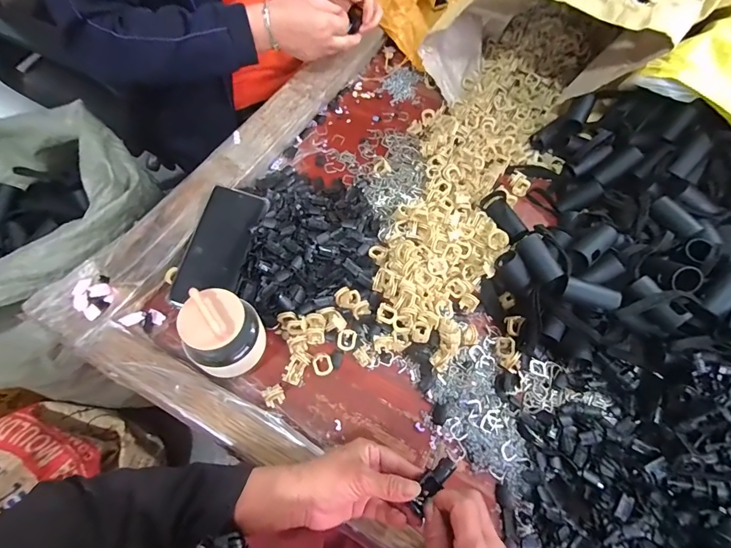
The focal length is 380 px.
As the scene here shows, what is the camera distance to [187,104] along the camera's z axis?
2.109 feet

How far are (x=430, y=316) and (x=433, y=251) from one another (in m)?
0.087

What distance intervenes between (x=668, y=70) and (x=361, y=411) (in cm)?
58.1

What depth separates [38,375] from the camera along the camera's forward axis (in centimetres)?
60.0

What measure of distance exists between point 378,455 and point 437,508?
0.067 meters

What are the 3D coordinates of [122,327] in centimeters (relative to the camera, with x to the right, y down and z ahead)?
(-28.3, 6.2, 43.8)

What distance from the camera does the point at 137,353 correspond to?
422 millimetres

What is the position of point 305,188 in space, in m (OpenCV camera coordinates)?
(-0.088, -0.125, 0.549)

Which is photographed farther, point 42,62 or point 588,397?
point 42,62

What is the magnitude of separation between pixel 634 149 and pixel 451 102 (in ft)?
0.922

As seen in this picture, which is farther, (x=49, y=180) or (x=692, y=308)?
(x=49, y=180)

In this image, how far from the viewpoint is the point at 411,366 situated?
458 millimetres

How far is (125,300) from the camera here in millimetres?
442

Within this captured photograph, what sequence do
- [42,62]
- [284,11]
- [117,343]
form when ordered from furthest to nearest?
[42,62], [284,11], [117,343]

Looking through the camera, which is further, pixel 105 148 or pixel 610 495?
pixel 105 148

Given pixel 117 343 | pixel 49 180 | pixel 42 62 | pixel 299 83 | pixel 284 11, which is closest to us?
pixel 117 343

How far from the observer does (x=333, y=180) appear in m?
0.575

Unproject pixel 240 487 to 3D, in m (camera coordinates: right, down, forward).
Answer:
(-0.104, 0.178, 0.313)

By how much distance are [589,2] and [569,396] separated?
0.455 meters

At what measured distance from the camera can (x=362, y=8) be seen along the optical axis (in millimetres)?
575

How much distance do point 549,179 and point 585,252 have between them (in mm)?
196

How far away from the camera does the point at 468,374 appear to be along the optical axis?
0.449 meters

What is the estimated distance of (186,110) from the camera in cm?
65.7
